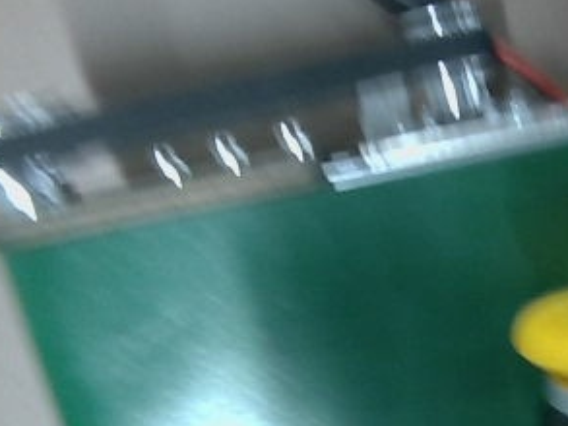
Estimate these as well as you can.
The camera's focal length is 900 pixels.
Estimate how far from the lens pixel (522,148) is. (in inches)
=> 8.0
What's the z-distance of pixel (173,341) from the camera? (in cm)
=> 22.3
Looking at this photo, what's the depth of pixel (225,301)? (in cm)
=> 21.9
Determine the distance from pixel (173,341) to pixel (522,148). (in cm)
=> 9.6
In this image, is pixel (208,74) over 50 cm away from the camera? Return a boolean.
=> False
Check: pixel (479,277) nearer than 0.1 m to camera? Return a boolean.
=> False
